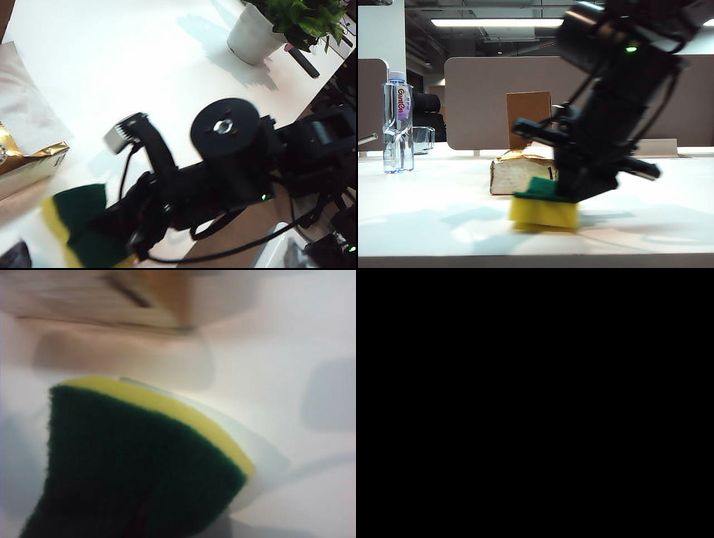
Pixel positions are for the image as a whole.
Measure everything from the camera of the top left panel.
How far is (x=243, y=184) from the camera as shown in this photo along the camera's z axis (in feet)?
0.953

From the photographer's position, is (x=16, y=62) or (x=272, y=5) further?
(x=272, y=5)

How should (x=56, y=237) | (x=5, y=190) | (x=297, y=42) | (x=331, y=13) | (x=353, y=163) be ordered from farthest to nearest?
(x=297, y=42) → (x=331, y=13) → (x=56, y=237) → (x=5, y=190) → (x=353, y=163)

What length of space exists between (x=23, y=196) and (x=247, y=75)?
671 mm

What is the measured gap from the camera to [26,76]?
1.304 ft

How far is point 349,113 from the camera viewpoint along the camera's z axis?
0.318 metres

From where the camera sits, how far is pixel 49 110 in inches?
15.61

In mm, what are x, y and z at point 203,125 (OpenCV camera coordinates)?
(22, -8, 295)

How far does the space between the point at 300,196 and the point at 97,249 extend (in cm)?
21.1

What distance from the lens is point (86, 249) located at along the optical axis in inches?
14.29

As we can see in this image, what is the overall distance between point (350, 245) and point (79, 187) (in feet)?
1.233

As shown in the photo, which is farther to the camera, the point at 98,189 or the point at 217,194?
the point at 98,189

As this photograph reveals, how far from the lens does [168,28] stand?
2.650 ft

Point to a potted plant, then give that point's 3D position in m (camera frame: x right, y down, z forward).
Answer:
(266,26), at (0.222, -0.269, 0.839)

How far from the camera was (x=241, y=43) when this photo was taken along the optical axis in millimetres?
911

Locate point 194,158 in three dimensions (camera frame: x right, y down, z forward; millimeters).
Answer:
(28, 41, 569)

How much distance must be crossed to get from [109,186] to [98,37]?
0.311m

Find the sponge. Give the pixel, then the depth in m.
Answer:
(89, 236), 0.367 m

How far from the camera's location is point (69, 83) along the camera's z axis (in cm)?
51.2
